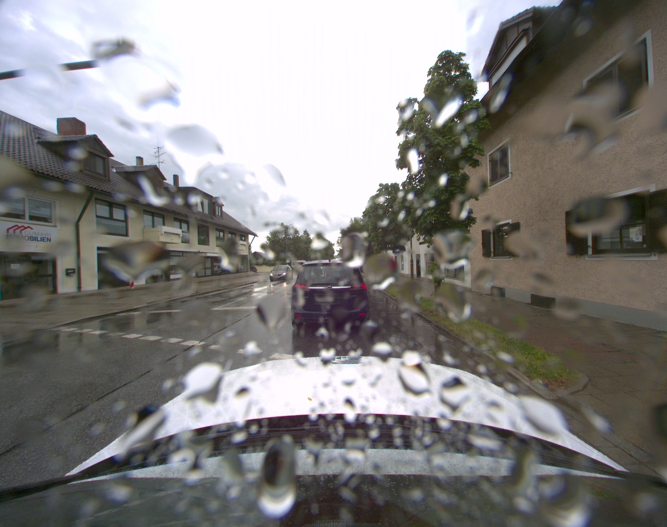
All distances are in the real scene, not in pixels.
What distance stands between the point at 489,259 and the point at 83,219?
21473 millimetres

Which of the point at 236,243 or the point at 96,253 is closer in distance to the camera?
the point at 96,253

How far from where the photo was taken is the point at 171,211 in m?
20.4

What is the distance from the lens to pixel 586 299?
20.1ft

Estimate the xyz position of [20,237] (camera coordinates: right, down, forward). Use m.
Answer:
(-14.76, -1.13, 11.59)

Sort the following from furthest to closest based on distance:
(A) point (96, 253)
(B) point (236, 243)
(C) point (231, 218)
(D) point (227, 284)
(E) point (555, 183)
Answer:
(C) point (231, 218), (B) point (236, 243), (D) point (227, 284), (A) point (96, 253), (E) point (555, 183)

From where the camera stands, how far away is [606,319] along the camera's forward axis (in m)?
5.63

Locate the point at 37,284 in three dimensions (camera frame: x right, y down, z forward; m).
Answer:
(-15.50, 1.16, 12.86)

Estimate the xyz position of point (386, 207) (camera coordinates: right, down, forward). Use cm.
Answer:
(279, -312, 1441)

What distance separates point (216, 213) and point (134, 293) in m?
20.3

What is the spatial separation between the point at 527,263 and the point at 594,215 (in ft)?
8.12

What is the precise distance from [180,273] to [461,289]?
22977mm

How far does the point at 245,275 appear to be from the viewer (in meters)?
33.0

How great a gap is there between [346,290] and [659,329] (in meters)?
5.86

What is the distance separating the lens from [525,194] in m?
8.15

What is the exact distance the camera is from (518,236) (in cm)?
833

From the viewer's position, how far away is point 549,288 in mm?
7276

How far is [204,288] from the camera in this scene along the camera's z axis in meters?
17.9

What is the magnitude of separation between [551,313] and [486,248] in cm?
428

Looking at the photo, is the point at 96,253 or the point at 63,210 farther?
the point at 96,253

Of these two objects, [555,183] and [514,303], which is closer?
[555,183]

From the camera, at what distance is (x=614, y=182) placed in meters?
5.40

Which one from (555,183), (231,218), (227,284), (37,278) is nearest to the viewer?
(555,183)
